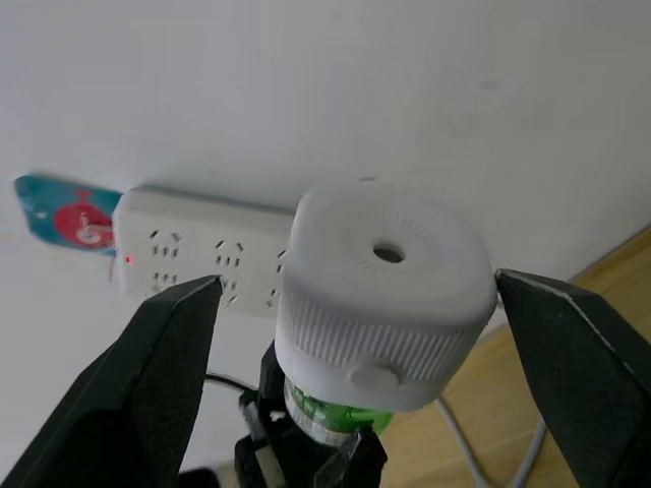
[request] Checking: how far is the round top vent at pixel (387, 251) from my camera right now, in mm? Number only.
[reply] 98
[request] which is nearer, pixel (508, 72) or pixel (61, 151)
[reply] pixel (508, 72)
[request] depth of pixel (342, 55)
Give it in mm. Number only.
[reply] 202
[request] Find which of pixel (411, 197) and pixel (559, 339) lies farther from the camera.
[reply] pixel (411, 197)
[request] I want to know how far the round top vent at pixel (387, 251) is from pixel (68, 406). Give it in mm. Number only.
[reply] 70
